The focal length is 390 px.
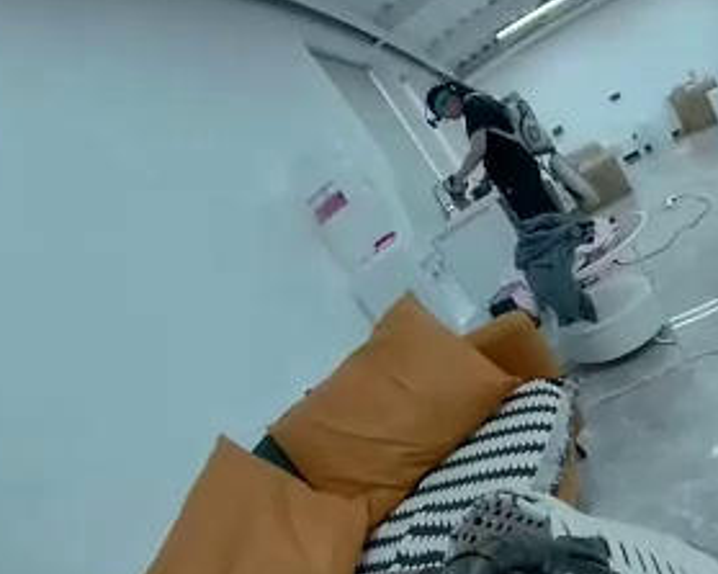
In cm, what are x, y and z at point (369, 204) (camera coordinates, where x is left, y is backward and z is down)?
(-3.3, -148.3, -30.3)

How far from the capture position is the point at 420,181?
345.7 cm

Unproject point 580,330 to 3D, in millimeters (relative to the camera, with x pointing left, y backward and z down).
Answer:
(-750, -1191, 126)

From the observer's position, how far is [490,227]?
2127mm

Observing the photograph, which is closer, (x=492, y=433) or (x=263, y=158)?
(x=492, y=433)

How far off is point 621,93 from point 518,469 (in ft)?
20.477

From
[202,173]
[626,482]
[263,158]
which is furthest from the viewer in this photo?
[263,158]

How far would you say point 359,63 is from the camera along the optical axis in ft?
12.212

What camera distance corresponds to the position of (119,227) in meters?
1.043

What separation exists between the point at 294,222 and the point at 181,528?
45.77 inches

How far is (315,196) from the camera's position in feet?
5.021

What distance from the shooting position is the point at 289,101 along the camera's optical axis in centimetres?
207.8

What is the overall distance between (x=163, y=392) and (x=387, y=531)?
1.962ft

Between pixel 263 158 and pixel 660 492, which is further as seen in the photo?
pixel 263 158

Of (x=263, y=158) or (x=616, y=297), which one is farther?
(x=263, y=158)

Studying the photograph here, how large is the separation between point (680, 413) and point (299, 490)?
1029 millimetres

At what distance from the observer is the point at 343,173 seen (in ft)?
4.884

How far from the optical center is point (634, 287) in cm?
113.7

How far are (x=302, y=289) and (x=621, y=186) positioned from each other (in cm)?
374.3

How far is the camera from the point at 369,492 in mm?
742

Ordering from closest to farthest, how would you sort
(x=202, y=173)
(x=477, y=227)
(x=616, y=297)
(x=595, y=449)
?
(x=595, y=449) < (x=616, y=297) < (x=202, y=173) < (x=477, y=227)

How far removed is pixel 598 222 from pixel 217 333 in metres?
1.217

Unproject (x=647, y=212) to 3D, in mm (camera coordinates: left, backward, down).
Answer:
(-2174, -2562, -701)
